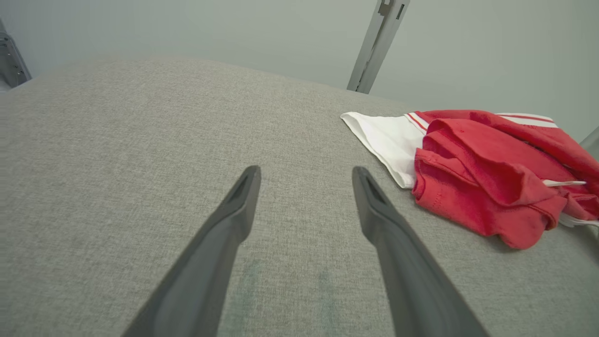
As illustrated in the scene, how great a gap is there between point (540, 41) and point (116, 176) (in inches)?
39.35

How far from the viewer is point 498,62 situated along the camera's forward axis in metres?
0.65

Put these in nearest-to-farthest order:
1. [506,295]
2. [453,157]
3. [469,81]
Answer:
1. [506,295]
2. [453,157]
3. [469,81]

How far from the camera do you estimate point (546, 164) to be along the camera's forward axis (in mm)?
222

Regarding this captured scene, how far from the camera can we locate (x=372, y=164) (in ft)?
0.78

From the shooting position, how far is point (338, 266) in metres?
0.16

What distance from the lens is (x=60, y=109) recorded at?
21.2 centimetres

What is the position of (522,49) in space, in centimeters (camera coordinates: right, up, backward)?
(64.0, 32.4, -62.4)

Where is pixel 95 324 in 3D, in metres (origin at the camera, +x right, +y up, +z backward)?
(-0.106, -0.084, -0.111)

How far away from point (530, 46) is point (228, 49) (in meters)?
0.86

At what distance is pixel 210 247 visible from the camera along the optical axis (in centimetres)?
6.7

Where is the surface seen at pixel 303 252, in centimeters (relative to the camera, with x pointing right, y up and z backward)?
(0.3, -6.3, -15.9)

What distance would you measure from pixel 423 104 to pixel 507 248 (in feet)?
2.06

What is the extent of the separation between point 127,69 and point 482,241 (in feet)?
1.48

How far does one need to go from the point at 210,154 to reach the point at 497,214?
25.4 cm

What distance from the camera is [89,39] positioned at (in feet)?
1.89

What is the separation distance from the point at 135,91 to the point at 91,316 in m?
0.23

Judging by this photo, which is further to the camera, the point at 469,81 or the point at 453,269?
the point at 469,81

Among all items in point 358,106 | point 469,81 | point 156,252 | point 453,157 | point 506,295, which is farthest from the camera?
point 469,81

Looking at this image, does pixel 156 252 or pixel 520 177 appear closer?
pixel 156 252

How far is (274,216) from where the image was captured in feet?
0.57

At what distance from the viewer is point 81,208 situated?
147mm
